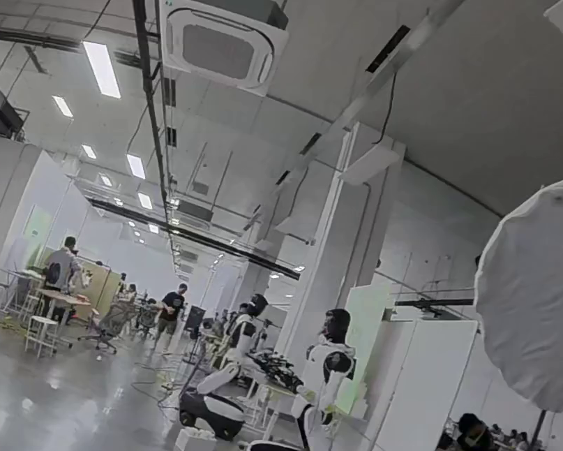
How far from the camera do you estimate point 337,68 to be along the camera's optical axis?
5768mm

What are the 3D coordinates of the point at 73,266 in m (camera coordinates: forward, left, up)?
(5.532, 3.188, -0.546)

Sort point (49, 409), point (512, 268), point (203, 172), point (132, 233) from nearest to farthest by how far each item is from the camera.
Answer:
1. point (512, 268)
2. point (49, 409)
3. point (132, 233)
4. point (203, 172)

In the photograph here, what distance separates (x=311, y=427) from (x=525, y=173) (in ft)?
18.419

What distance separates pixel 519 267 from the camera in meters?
1.122

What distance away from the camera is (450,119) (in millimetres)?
5735

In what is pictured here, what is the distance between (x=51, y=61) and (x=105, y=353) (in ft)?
18.030

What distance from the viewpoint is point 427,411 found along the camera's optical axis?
277.0cm

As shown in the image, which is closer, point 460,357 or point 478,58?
point 460,357

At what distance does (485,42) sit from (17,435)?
6.004m

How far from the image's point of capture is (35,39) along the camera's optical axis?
416.9 cm

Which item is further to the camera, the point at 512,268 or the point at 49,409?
the point at 49,409

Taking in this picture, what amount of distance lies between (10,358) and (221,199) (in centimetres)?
553.6

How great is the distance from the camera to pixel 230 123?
7.913 m

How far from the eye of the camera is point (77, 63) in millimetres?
6328

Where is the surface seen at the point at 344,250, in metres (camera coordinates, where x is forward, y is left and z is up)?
(6.488, -1.037, -0.378)

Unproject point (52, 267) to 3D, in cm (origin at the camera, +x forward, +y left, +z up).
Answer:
(530.6, 344.0, -53.6)

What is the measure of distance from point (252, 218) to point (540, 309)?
24.547 ft

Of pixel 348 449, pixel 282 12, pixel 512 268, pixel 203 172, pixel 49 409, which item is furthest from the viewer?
pixel 203 172

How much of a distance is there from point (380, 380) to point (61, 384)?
10.885 feet

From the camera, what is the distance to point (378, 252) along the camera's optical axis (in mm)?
6570

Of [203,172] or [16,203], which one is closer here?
[16,203]

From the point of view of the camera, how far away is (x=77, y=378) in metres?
3.809
